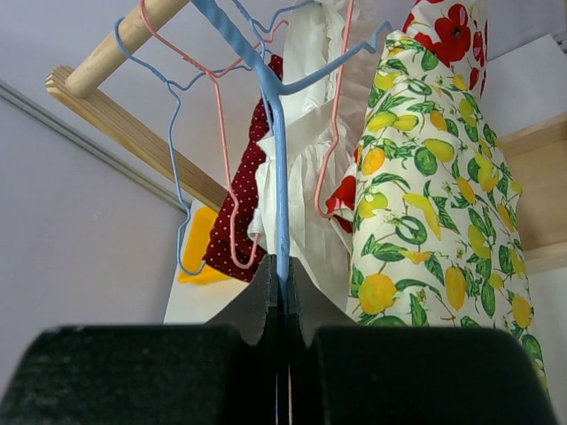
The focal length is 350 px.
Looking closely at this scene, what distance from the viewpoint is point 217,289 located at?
931 mm

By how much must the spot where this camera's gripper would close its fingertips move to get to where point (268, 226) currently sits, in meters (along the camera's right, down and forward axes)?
(-0.019, -0.008, 0.246)

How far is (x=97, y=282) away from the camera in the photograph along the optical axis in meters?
0.936

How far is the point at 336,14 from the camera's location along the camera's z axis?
1.398 feet

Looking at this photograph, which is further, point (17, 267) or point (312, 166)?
point (17, 267)

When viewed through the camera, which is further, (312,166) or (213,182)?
(213,182)

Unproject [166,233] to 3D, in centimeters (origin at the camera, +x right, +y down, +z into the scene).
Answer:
(-41.2, 5.8, 118.0)

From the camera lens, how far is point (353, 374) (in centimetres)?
3.1

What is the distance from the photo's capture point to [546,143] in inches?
23.31

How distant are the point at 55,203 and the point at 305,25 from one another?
816 millimetres

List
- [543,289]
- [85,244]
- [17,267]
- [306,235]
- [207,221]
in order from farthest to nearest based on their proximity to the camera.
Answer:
[207,221], [85,244], [17,267], [543,289], [306,235]

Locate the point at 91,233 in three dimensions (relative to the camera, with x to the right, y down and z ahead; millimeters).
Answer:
(-545, 48, 961)

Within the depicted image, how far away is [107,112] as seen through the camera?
17.76 inches

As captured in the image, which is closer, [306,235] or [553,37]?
[306,235]

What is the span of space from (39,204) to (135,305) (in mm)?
373

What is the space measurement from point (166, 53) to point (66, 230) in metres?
0.526

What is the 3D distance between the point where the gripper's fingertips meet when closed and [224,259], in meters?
0.302

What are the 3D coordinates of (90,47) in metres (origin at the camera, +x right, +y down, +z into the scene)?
(-0.440, -0.379, 0.769)

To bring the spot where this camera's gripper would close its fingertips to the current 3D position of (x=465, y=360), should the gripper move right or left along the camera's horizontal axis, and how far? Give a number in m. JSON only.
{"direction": "right", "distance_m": 0.018}

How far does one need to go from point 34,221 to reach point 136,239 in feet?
0.932

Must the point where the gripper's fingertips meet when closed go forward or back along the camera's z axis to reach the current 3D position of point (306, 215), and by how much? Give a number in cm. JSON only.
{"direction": "forward", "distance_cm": 18.6}

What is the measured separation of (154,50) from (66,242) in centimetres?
53.7

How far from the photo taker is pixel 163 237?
1.164m

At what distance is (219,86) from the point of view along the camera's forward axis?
0.848 meters

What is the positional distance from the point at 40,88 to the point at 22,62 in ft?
0.230

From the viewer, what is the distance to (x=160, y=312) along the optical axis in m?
1.072

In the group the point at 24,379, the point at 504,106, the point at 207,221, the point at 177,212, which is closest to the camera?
the point at 24,379
